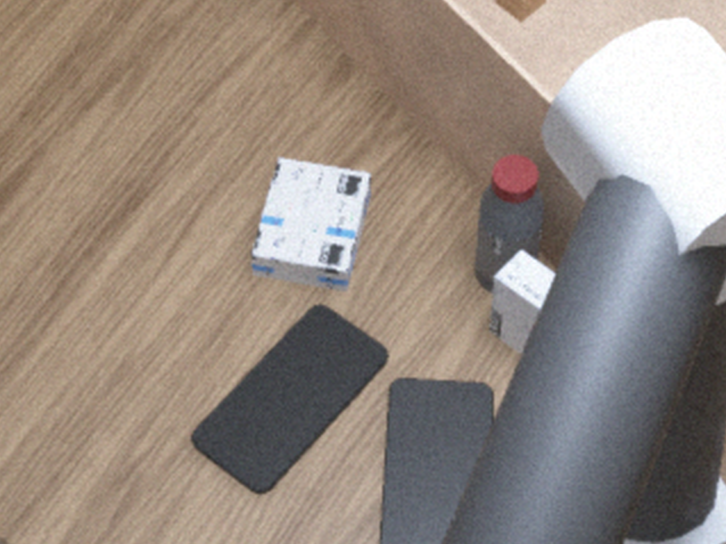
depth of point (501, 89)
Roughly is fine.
139 centimetres.
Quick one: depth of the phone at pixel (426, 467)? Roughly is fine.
139 centimetres.
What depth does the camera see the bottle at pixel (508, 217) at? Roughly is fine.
139 centimetres.
